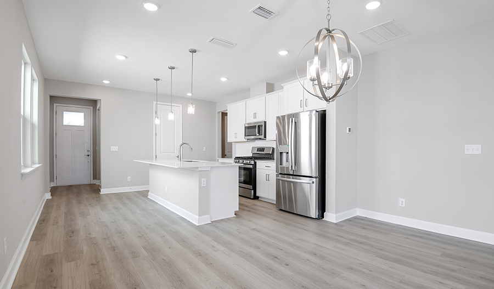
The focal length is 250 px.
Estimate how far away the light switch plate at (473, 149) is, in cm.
298.6
